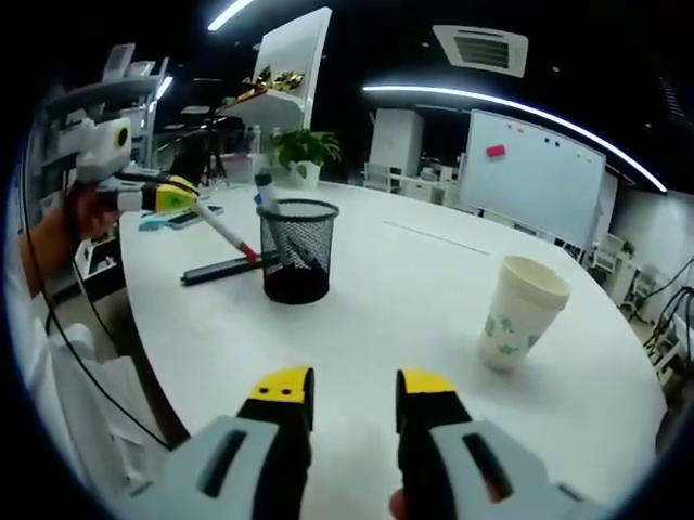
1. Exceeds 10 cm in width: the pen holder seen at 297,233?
No
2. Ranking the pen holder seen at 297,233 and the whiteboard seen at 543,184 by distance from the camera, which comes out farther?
The whiteboard
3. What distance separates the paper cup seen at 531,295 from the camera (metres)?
Approximately 0.13 m
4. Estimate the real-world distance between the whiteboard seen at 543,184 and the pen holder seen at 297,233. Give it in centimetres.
Approximately 134 cm
